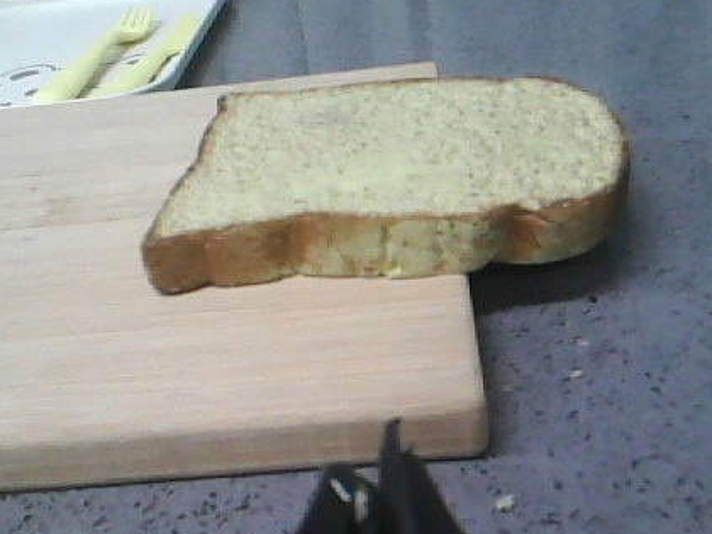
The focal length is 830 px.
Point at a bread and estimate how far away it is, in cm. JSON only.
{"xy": [429, 175], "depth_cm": 25.4}
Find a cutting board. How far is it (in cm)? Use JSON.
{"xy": [9, 356], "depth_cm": 22.7}
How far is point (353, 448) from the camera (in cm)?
19.7
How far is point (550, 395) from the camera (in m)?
0.21
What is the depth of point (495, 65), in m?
0.43
